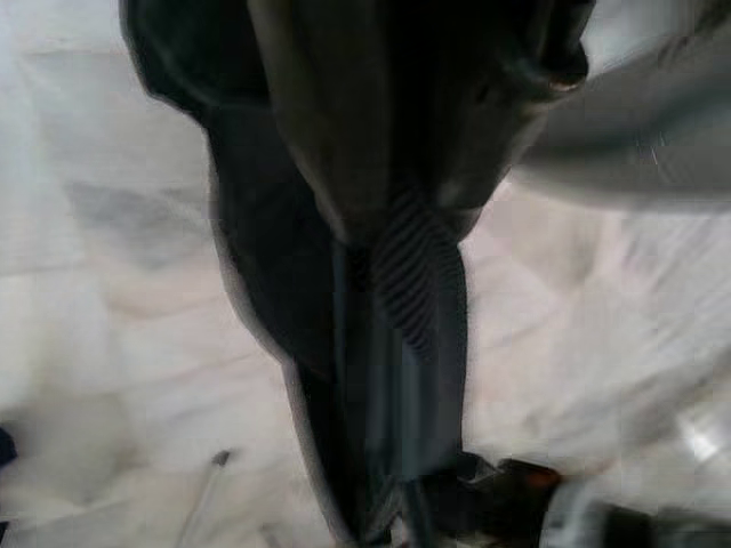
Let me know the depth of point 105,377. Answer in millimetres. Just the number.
864
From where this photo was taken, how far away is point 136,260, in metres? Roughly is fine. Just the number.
0.79
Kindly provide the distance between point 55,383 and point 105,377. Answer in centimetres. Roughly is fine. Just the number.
9
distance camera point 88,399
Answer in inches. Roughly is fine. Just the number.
34
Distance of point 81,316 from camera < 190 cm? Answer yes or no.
yes
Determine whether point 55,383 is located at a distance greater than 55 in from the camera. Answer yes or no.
no
